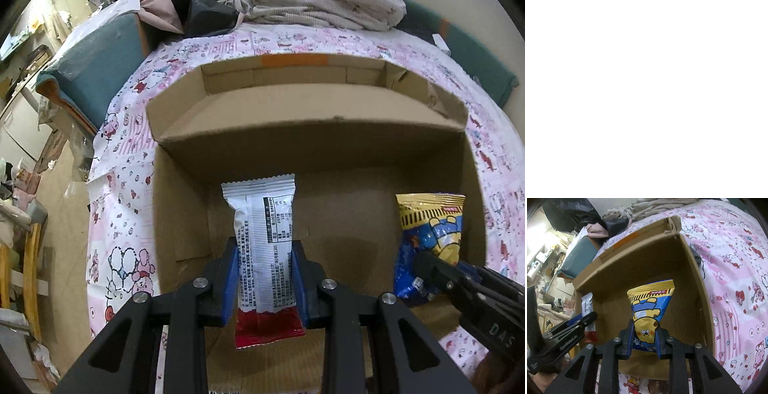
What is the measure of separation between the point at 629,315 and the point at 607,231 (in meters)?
0.905

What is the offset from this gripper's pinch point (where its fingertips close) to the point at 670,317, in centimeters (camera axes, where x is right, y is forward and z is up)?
(5.4, 5.5, -0.2)

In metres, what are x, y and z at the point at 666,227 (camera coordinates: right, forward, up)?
(0.069, 0.213, 0.213)

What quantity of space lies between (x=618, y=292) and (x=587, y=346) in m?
0.208

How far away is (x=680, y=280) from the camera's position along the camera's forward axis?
0.604 ft

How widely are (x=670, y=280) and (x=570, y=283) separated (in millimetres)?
2902

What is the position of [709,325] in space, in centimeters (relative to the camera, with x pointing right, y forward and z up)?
(7.1, 7.7, -2.9)

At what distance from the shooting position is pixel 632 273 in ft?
0.625

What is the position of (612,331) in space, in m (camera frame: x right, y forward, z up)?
(-0.092, 0.251, -0.097)

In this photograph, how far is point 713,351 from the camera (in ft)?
0.210

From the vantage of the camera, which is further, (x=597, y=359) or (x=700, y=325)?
(x=700, y=325)

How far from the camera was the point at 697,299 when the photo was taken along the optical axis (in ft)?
0.473

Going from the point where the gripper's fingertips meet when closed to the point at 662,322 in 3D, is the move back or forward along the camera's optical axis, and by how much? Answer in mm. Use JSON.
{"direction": "forward", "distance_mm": 60}

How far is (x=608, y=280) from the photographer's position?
7.78 inches

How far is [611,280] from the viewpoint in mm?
203

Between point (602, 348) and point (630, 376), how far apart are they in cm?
18.1

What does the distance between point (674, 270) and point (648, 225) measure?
17.3 cm

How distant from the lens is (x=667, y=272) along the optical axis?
20.0 centimetres

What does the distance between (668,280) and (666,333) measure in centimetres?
7.3

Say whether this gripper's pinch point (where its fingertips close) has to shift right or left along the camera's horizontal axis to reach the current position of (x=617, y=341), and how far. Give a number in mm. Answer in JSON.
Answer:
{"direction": "left", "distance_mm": 25}

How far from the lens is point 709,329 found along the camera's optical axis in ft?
0.266

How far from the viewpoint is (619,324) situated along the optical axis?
0.795 feet

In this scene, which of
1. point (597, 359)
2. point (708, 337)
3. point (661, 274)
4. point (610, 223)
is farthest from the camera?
point (610, 223)

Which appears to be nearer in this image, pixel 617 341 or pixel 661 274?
pixel 617 341

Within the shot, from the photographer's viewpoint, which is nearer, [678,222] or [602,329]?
[678,222]

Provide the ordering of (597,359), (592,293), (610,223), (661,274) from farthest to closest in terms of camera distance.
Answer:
(610,223) > (592,293) > (661,274) > (597,359)

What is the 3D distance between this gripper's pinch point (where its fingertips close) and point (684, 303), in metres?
0.096
